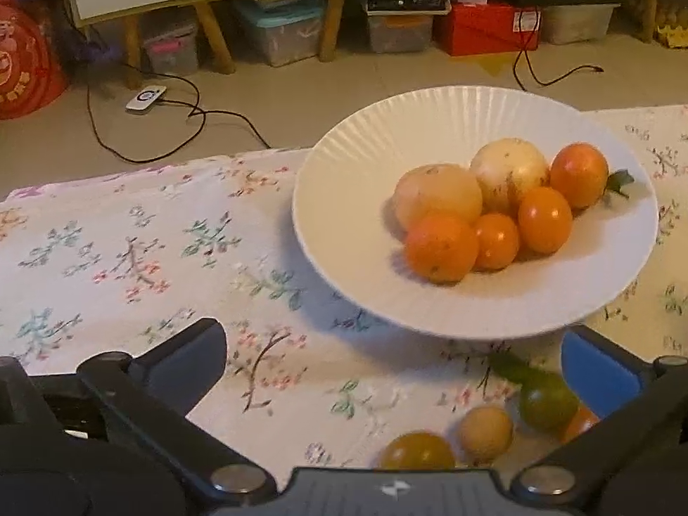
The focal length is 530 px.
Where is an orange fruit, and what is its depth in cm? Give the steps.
Pixel: (439, 247)
Opposite edges: (404, 247), (478, 247)
Apparent span = 478 - 404 = 74 px
Physical span ~ 3.8 cm
Distance from the camera = focal length * physical span / apparent span = 530 * 3.8 / 74 = 27.2 cm
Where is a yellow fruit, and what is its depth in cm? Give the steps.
Pixel: (439, 186)
Opposite edges: (392, 200), (480, 190)
Apparent span = sqrt((480 - 392)**2 + (200 - 190)**2) = 89 px
Physical span ~ 5.0 cm
Distance from the camera = focal length * physical span / apparent span = 530 * 5.0 / 89 = 29.8 cm
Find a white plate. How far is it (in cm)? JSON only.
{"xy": [345, 228], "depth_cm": 29.5}
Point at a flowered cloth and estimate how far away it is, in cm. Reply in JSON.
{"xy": [76, 269], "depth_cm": 28.9}
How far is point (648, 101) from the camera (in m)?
1.063
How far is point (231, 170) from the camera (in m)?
0.344
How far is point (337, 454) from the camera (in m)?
0.222
